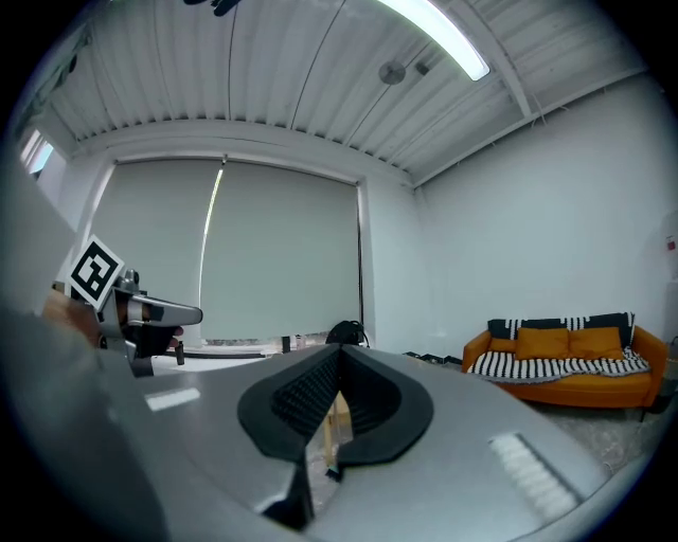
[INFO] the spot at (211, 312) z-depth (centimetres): 120.6
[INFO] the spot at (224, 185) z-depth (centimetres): 136.6
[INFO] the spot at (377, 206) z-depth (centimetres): 196.6
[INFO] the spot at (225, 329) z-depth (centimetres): 124.2
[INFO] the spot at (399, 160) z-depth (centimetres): 202.4
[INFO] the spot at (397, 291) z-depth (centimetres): 190.0
